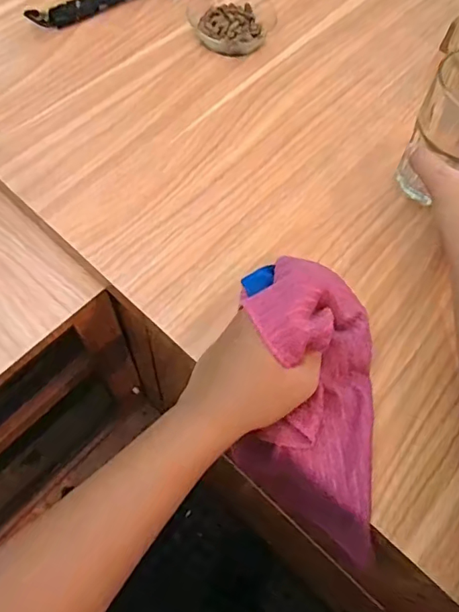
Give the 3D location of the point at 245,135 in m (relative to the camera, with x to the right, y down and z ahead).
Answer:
(0.017, -0.182, 0.526)

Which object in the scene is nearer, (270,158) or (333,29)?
(270,158)

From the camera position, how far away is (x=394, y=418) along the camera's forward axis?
1.361 feet

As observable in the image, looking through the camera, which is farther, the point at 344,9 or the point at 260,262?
the point at 344,9

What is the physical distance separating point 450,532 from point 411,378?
0.120m

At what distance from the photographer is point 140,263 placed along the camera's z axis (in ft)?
1.507

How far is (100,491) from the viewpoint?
12.99 inches

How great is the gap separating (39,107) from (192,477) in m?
0.409

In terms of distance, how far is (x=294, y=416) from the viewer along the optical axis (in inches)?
15.64

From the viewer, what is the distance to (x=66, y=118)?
52.2 centimetres

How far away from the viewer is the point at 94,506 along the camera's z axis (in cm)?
32.2

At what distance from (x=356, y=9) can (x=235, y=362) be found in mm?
523

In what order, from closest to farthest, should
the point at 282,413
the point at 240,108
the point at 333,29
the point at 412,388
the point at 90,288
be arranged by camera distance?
the point at 282,413 < the point at 412,388 < the point at 90,288 < the point at 240,108 < the point at 333,29

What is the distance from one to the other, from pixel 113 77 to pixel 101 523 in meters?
0.449

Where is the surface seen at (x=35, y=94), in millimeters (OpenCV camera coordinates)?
(-205, -224, 530)

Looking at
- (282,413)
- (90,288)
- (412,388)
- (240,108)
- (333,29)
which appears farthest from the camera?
(333,29)

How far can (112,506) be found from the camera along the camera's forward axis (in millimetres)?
324

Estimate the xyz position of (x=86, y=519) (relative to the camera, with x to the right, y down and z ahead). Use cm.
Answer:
(-8.7, 13.0, 31.5)

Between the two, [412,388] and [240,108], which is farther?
[240,108]

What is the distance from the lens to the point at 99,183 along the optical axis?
0.491 m

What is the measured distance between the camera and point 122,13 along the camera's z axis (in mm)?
573

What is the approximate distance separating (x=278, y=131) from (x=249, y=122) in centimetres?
3.3

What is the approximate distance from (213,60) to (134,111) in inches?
4.64
